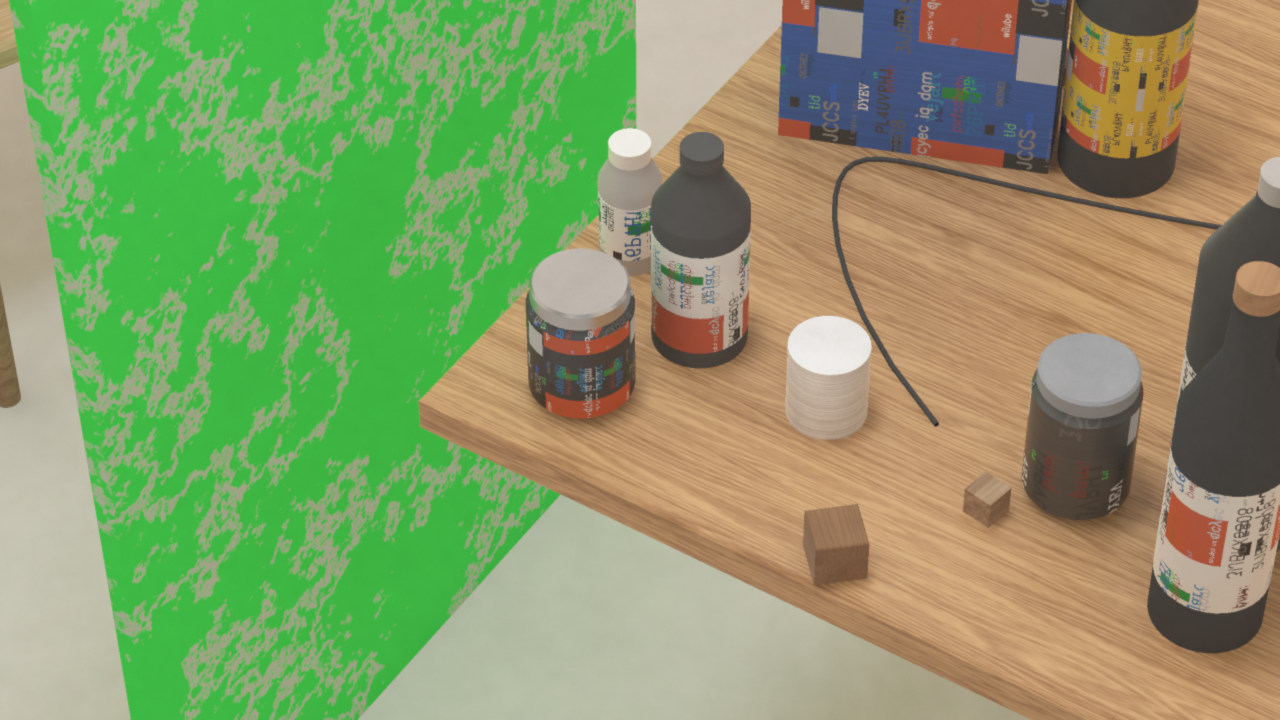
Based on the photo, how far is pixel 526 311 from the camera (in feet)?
7.781

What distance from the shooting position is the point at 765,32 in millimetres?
3994

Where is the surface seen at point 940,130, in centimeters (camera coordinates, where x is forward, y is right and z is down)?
(258.0, 22.3, -17.0)

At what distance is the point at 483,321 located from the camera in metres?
3.179

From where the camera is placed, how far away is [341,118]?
2807 millimetres

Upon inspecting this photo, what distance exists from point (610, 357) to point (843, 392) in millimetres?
160

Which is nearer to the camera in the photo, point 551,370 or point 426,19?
point 551,370

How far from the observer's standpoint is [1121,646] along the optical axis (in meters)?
2.265

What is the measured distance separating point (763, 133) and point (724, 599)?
86.6 cm

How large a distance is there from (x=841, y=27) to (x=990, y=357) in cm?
27.2

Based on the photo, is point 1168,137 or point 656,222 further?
point 1168,137

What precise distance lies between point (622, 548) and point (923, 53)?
3.333ft

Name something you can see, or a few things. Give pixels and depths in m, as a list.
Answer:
- bottle [700,259]: 2.371 m
- block [987,499]: 2.326 m

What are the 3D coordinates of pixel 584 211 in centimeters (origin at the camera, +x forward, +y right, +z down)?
(327.3, -5.2, -14.0)

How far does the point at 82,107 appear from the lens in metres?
2.481

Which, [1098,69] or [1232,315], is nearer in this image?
[1232,315]

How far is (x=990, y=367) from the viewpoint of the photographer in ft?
8.023

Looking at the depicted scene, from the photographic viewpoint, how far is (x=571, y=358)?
236.3 cm
